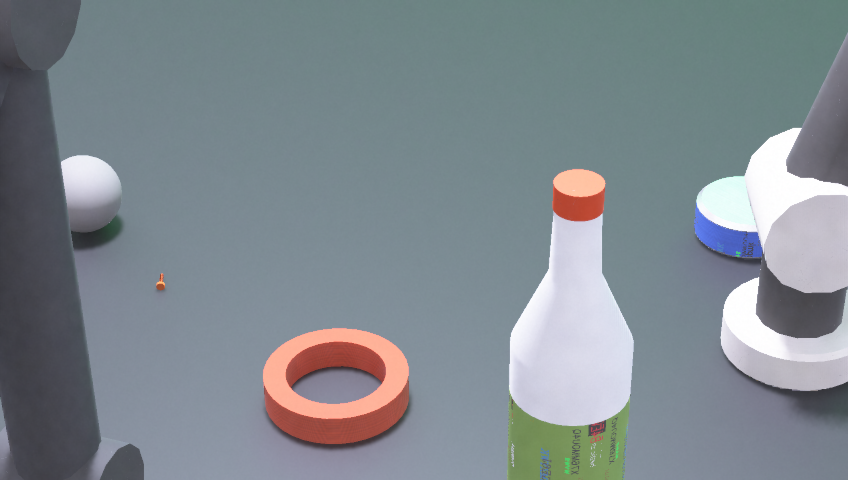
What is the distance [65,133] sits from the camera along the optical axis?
1662 mm

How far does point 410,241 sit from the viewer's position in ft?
4.930

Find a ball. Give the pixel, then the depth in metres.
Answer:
(90, 192), 1.478 metres

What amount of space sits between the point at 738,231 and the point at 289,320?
38.1 centimetres

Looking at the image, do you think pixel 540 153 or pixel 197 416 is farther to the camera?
pixel 540 153

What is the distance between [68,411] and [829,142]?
1.875 feet

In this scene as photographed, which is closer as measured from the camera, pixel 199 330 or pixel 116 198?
pixel 199 330

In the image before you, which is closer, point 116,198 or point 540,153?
point 116,198

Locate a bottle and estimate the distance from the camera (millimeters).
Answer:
[571,353], 1041 millimeters

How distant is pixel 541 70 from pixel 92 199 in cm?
50.5

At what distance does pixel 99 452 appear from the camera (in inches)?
40.79

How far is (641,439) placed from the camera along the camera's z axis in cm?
128.3

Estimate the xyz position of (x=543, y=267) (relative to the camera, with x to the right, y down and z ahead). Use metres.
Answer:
(0.101, 0.023, 1.468)

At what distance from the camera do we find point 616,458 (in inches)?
43.16

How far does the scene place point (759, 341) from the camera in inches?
52.06

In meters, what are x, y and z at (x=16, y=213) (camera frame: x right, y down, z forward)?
(-0.215, -0.014, 0.922)

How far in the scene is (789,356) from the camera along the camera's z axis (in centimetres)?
131.0

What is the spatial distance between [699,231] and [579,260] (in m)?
0.488

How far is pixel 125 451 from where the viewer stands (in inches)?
41.31
